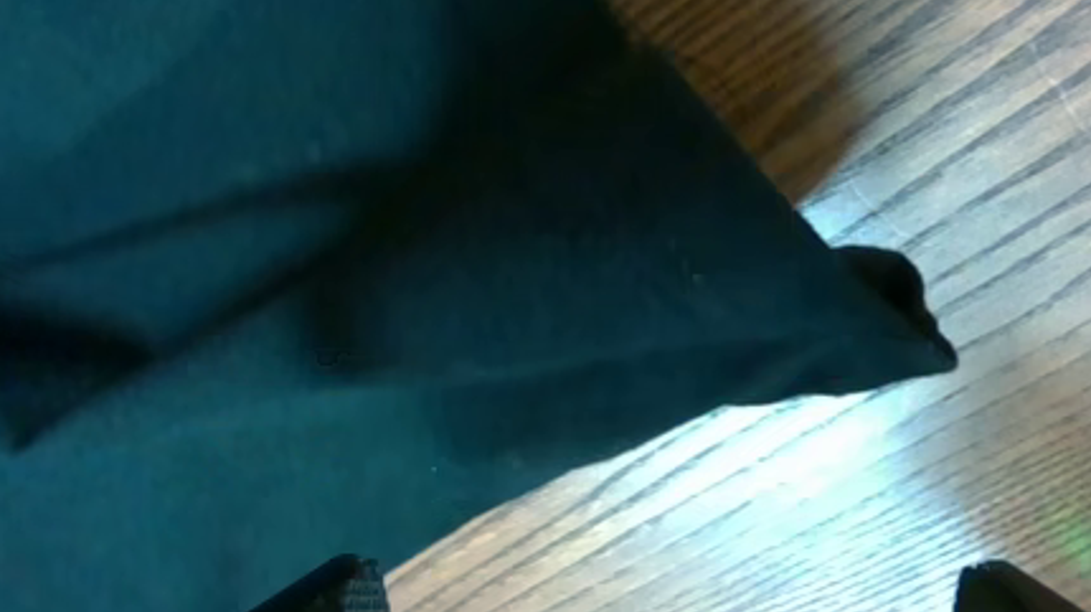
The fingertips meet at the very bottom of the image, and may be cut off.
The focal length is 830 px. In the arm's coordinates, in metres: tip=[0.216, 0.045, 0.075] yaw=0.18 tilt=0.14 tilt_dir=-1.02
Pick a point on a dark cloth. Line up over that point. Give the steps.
Dark cloth: pixel (333, 245)
Spot straight below the gripper: (649, 277)
Offset right in the picture: about -0.063 m
Offset up in the picture: about 0.002 m
Picture right, in the arm's axes = (cos(yaw), sin(yaw)) = (cos(0.18), sin(0.18)) = (0.984, 0.179)
Picture up, in the arm's axes = (-sin(yaw), cos(yaw)) = (-0.179, 0.984)
Move = offset right * picture right + offset up * picture up = -0.063 * (0.984, 0.179) + 0.002 * (-0.179, 0.984) = (-0.062, -0.009) m
Goal = tip + move = (0.216, 0.045) + (-0.062, -0.009) = (0.154, 0.036) m
Distance to move = sqrt((-0.062)^2 + (-0.009)^2) = 0.063 m
Lined up before the move (within 0.02 m)? 0.063 >= 0.02, so no
